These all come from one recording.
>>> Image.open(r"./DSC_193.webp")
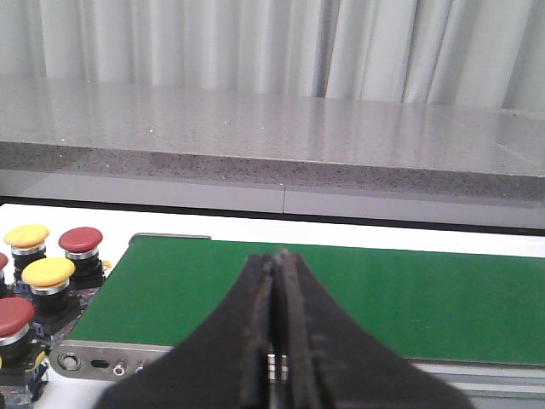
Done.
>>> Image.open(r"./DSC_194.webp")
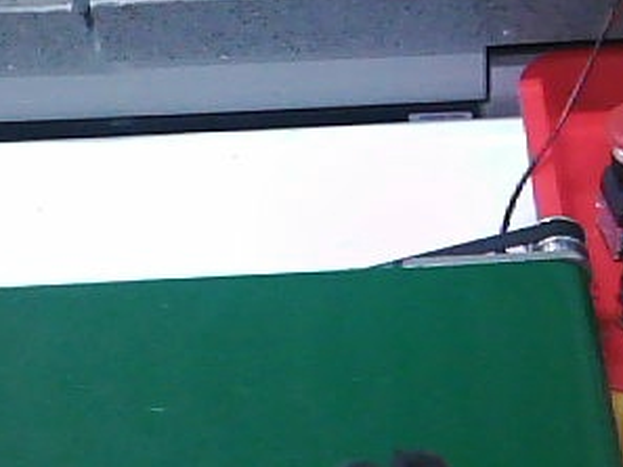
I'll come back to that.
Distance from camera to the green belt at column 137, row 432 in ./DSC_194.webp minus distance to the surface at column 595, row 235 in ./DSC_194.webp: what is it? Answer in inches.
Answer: -5.5
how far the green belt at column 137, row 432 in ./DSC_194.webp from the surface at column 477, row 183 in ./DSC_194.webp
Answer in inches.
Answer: 10.6
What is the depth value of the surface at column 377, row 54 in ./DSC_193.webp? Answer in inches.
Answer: 40.1
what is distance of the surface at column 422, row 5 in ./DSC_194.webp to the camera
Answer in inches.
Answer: 22.2
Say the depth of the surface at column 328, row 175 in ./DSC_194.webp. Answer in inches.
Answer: 23.7
